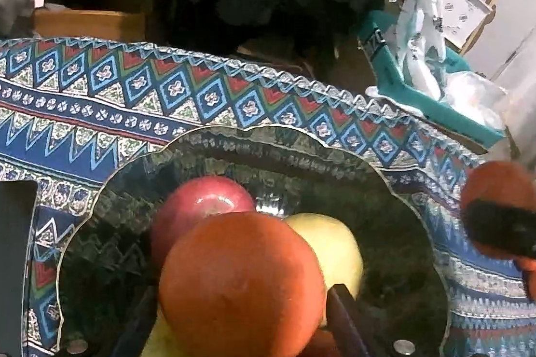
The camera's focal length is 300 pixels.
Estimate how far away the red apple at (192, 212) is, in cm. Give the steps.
True span ≈ 6.0 cm
Edge pixels: (150, 239), (239, 184)
Span in the image = √((239 − 150)² + (239 − 184)²) = 105 px
Distance = focal length × true span ÷ span in the image = 300 × 6.0 ÷ 105 = 17.1 cm
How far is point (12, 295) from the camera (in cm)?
15.3
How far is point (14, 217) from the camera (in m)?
0.176
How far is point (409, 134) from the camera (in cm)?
26.8
